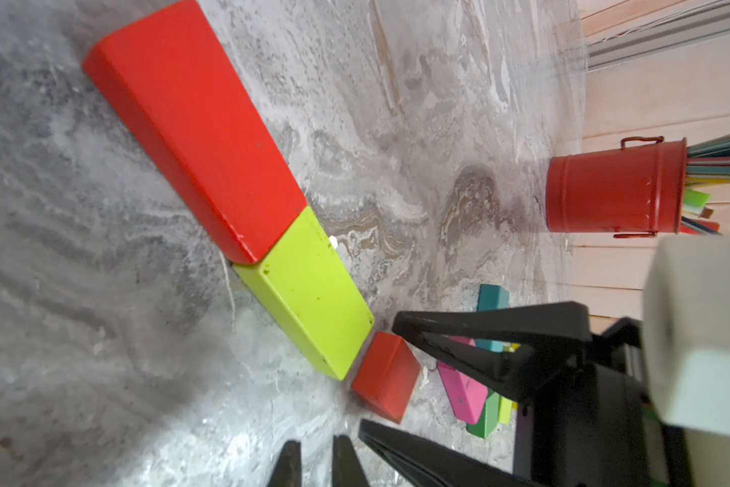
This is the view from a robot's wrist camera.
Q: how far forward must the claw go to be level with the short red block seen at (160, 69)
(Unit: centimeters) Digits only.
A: 2.6
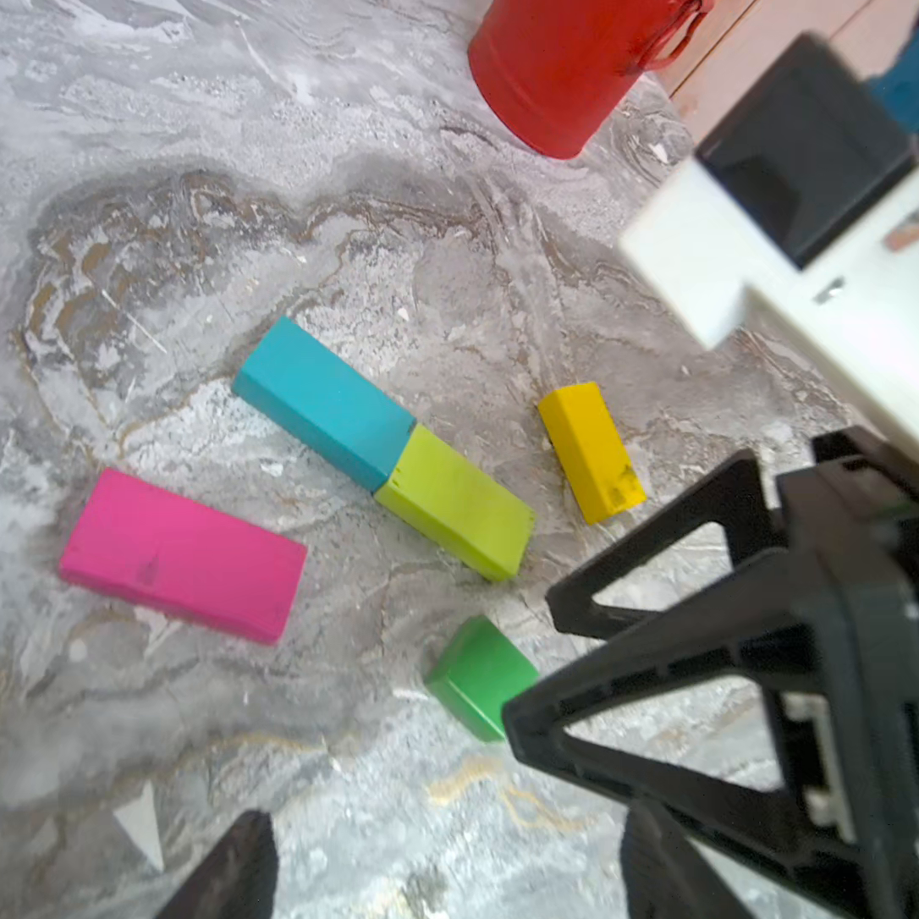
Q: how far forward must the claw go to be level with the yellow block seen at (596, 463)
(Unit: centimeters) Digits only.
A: 17.5
